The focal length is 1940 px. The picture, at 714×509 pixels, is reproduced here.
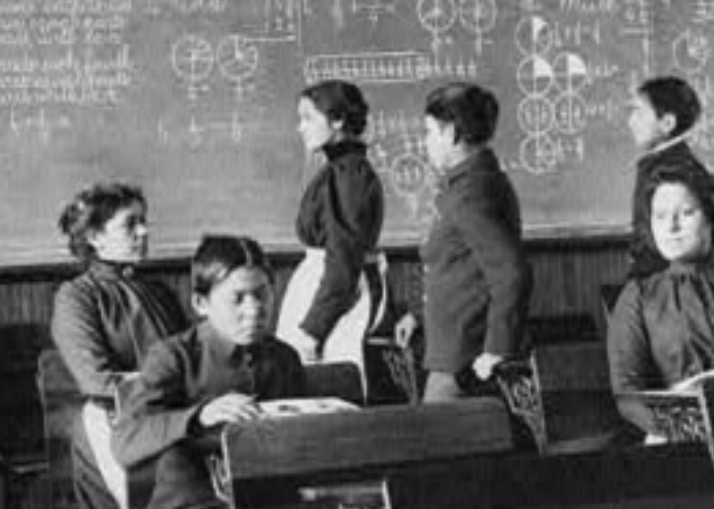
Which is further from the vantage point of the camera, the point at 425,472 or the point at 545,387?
the point at 545,387

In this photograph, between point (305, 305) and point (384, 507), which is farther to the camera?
point (305, 305)

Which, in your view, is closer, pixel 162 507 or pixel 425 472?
pixel 425 472

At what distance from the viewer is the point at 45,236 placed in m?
5.68

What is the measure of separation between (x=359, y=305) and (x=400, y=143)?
103cm

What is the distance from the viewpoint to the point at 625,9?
6388 mm

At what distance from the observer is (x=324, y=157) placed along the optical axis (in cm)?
559

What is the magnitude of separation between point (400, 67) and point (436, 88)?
0.45ft

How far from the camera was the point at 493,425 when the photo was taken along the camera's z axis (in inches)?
134

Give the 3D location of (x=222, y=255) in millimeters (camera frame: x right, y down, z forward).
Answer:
(-264, 3, 3816)

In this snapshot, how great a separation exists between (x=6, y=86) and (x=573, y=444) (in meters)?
1.97

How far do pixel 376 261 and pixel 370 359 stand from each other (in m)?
0.52

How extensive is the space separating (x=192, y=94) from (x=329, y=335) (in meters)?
1.04

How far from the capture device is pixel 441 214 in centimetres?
502

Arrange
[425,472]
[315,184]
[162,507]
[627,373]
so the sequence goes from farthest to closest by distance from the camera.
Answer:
1. [315,184]
2. [627,373]
3. [162,507]
4. [425,472]

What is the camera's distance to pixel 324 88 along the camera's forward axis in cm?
526

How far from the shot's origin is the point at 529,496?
2.82m

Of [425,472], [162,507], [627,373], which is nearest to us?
[425,472]

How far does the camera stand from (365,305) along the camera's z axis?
5.25 metres

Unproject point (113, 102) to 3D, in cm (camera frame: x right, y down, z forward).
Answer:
(-73, -46, 579)

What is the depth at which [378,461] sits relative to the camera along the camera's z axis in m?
3.27

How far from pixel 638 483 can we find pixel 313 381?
50.3 inches

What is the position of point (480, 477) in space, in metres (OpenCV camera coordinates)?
(0.18, 0.32, 2.80)
